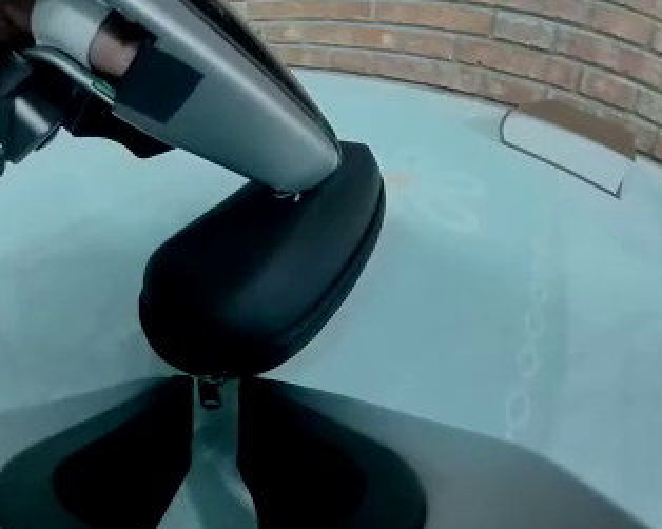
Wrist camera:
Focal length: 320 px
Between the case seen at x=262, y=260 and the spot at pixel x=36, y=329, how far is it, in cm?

11.7

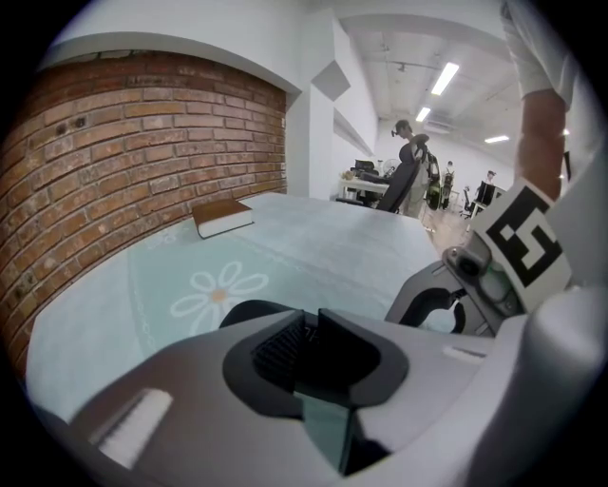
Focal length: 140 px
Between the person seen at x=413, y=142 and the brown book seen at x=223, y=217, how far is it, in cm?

88.1

